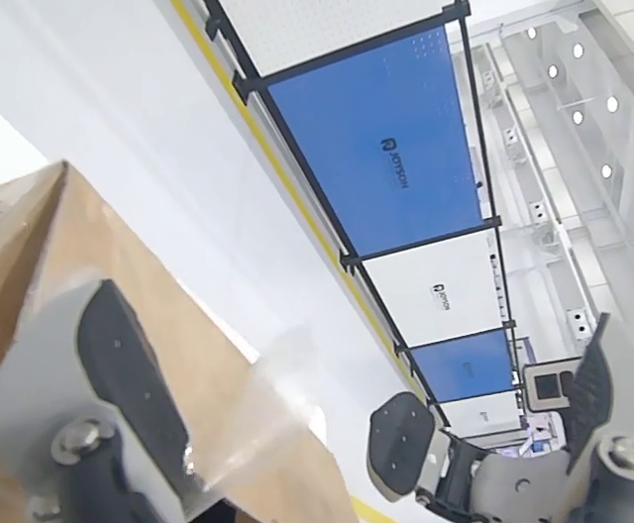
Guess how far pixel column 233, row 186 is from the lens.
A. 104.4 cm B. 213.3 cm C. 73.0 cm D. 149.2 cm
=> B.
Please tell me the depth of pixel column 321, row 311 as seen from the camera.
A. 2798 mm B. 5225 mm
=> A.
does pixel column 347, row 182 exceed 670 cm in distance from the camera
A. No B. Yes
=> A.
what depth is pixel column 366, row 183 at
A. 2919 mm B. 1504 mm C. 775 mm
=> A.
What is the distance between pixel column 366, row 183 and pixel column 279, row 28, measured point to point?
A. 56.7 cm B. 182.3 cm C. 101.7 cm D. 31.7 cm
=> C.
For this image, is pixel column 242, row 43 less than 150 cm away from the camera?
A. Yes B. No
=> B.
